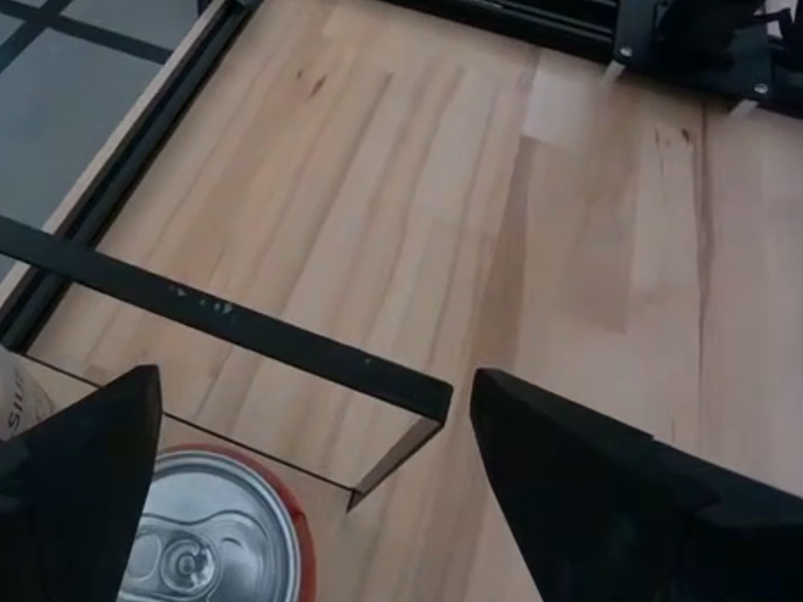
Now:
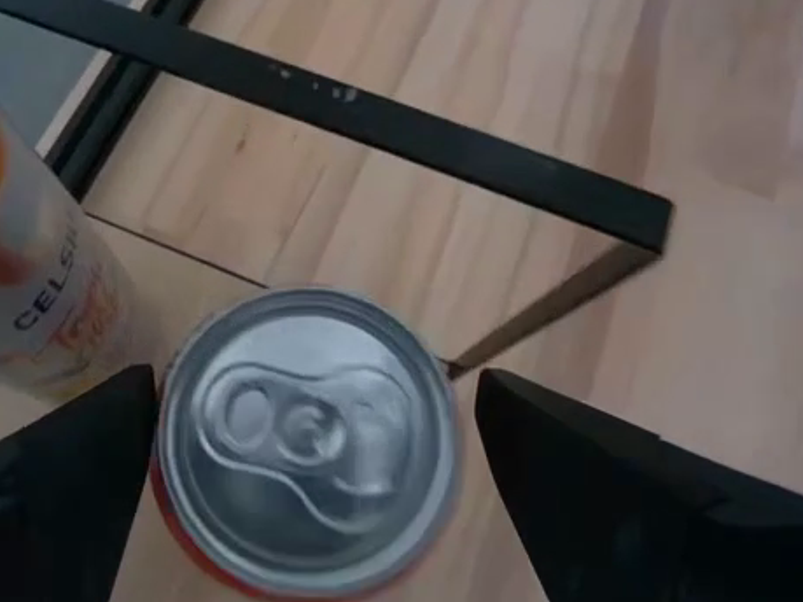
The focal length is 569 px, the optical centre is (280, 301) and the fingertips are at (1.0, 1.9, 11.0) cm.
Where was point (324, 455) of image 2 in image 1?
[198, 584]
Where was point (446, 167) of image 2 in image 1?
[296, 365]
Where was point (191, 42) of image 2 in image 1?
[103, 265]
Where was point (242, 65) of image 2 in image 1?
[146, 285]
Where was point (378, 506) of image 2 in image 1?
out of view
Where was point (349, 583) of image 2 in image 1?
out of view
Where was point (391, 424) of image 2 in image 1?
[251, 555]
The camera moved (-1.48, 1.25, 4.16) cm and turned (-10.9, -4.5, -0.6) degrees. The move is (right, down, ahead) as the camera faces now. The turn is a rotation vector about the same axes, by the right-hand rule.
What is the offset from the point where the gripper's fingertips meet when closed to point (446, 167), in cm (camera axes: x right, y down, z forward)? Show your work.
In image 1: (296, 365)
Lens distortion: small
Corrected for the turn = (296, 365) rotated by (10.9, 4.5, 0.6) degrees = (341, 257)
Parallax in x = 341 - 446 = -105 px
Pixels from centre = 341 - 280 = 61 px
Depth = (focal length * move right - pixels from centre * move ahead) / parallax = (569 * (-1.48) - 61 * 4.16) / (-105) = (-842.12 - 253.76) / (-105) = -1095.88 / (-105) = 10.4 cm
Right of the camera = (x - centre x) * depth / focal length = (446 - 280) * 10.4 / 569 = 3.0 cm
Down from the camera = (y - centre y) * depth / focal length = (167 - 301) * 10.4 / 569 = -2.4 cm
From the fingertips = (right, down, depth) - fingertips = (3.0, -2.4, 10.4) - (1.0, 1.9, 11.0) = (2.0, -4.3, -0.6) cm
Is that point where the fingertips would close? no
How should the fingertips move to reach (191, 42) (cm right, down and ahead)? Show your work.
In image 1: (103, 265)
Lens distortion: small
Corrected for the turn = (103, 265) rotated by (10.9, 4.5, 0.6) degrees = (147, 154)
Parallax in y = 154 - 42 = 112 px
Pixels from centre = 154 - 301 = -147 px
Depth = (focal length * move down - pixels from centre * move ahead) / parallax = (569 * 1.25 - (-147) * 4.16) / 112 = (711.25 - (-611.52)) / 112 = 1322.77 / 112 = 11.8 cm
Right of the camera = (x - centre x) * depth / focal length = (191 - 280) * 11.8 / 569 = -1.8 cm
Down from the camera = (y - centre y) * depth / focal length = (42 - 301) * 11.8 / 569 = -5.4 cm
From the fingertips = (right, down, depth) - fingertips = (-1.8, -5.4, 11.8) - (1.0, 1.9, 11.0) = (-2.8, -7.3, 0.8) cm
Is that point where the fingertips would close? no
